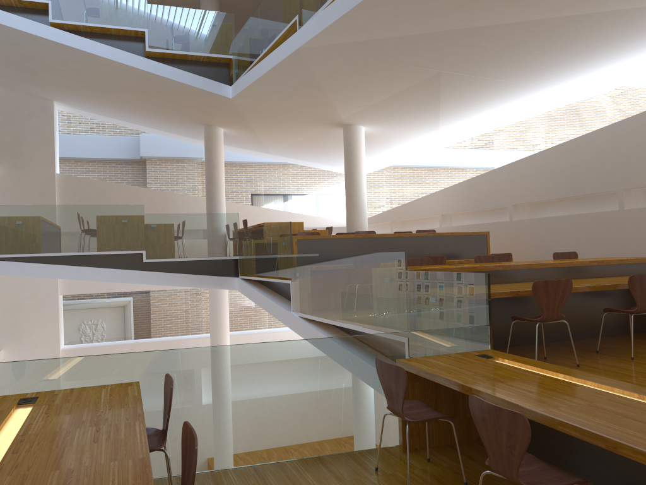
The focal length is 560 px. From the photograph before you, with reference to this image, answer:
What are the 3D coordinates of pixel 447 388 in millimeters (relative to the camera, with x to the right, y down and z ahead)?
(849, 990, 3810)

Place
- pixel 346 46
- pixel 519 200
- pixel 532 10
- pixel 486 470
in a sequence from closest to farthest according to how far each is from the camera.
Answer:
pixel 486 470 < pixel 532 10 < pixel 346 46 < pixel 519 200

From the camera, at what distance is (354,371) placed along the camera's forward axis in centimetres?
373

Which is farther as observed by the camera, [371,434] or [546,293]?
[546,293]

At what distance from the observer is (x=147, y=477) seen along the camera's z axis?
73.8 inches

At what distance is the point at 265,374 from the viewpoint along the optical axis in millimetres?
3577

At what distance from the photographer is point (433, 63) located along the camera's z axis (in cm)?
739

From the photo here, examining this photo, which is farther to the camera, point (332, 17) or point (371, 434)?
point (332, 17)

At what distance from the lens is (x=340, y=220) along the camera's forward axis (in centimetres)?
1568

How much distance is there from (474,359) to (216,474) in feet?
5.83

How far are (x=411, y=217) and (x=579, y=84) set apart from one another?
5.16 m

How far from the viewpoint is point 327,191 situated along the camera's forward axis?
15.6 m

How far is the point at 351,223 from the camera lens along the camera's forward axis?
11035 mm

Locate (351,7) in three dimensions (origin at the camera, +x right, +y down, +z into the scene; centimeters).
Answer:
(29, -240, 571)

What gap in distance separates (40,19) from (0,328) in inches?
273

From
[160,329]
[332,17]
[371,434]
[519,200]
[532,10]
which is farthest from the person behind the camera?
[160,329]

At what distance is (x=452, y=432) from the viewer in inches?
150

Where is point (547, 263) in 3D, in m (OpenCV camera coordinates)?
(2.22, 0.21, 5.55)

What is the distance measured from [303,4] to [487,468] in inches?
228

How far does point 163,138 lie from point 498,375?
1249cm

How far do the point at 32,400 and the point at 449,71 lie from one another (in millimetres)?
6528

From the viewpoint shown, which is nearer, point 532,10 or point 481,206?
point 532,10

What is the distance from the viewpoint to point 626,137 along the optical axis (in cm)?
719
